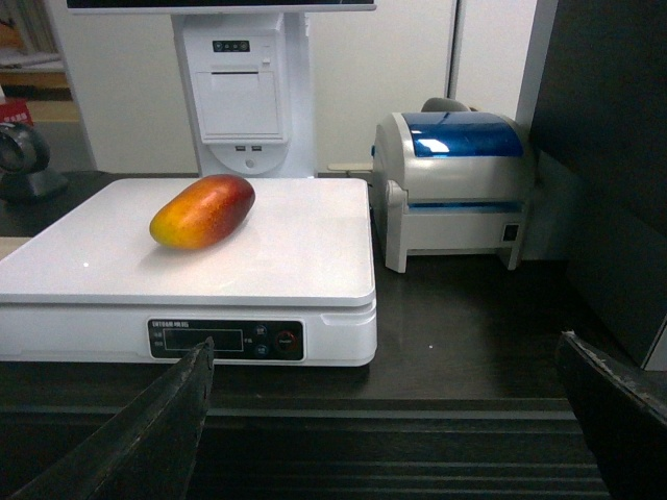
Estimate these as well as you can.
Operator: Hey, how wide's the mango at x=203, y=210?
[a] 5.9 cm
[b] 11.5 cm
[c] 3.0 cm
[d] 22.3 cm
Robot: a
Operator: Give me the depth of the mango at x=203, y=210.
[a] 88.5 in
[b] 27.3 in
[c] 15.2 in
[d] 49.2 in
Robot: c
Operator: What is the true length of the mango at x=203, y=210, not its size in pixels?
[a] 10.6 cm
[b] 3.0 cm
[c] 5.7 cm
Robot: a
